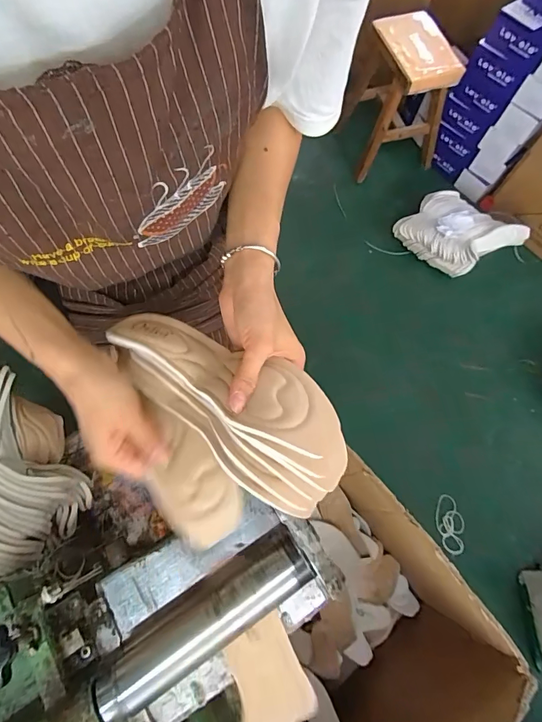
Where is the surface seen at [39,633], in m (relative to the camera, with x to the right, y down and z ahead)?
(-0.182, 0.208, 0.316)

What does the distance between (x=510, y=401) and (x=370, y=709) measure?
936 mm

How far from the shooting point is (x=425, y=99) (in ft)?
5.21

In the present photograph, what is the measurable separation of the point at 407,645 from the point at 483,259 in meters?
1.22

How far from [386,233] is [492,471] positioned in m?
0.89

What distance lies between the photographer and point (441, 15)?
158.7 cm

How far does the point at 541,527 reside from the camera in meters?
1.29

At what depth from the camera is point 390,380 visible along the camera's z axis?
1481 millimetres

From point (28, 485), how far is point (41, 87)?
17.95 inches

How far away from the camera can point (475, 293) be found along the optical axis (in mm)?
1490

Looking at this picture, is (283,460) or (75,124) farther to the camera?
(283,460)

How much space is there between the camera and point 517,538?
127.1cm

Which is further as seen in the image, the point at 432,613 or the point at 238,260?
the point at 432,613

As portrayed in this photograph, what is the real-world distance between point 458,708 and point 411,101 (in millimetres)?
1923

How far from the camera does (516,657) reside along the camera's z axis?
0.74 meters

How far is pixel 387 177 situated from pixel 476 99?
381mm

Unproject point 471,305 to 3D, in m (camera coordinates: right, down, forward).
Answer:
(0.704, -0.213, 1.476)

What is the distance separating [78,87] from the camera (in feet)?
0.48

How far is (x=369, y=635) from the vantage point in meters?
1.12

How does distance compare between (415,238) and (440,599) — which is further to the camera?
(415,238)

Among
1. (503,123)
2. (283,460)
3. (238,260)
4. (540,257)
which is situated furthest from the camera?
(540,257)

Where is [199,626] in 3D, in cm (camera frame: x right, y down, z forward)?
(-5.7, 19.7, 31.9)

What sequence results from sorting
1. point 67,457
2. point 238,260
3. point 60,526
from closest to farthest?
point 238,260 → point 60,526 → point 67,457
